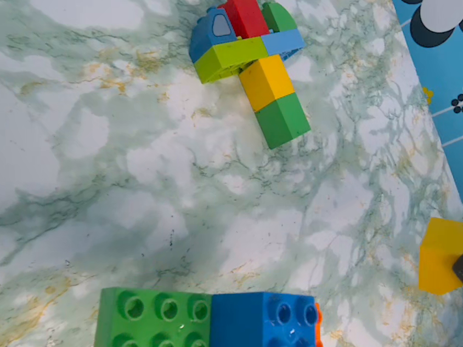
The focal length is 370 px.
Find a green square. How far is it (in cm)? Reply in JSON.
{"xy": [152, 328], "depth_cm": 16.0}
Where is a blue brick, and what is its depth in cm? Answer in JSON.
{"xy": [261, 332], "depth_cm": 14.8}
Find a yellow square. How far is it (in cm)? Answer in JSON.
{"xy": [265, 77], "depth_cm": 34.1}
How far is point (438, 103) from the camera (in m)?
0.672
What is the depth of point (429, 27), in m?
0.655
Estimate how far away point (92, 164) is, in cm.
25.7
